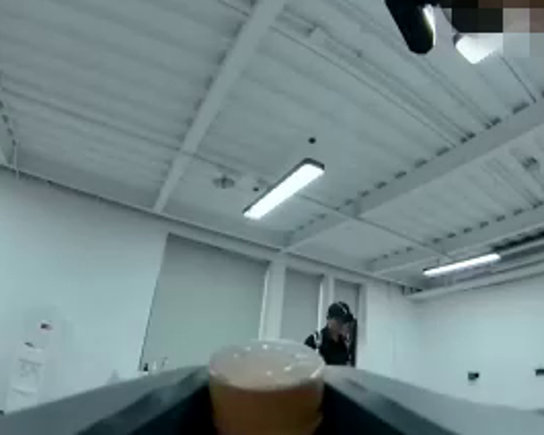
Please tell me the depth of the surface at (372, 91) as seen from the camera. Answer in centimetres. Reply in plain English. The depth of the surface at (372, 91) is 190.8 centimetres.
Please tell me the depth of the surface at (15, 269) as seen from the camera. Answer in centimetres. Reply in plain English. The depth of the surface at (15, 269) is 264.2 centimetres.
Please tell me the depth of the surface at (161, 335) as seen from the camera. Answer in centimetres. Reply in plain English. The depth of the surface at (161, 335) is 329.1 centimetres.
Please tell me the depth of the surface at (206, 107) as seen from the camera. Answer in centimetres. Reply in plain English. The depth of the surface at (206, 107) is 198.0 centimetres.
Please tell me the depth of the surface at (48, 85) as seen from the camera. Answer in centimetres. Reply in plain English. The depth of the surface at (48, 85) is 198.0 centimetres.
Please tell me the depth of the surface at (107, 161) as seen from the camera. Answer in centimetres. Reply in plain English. The depth of the surface at (107, 161) is 292.7 centimetres.
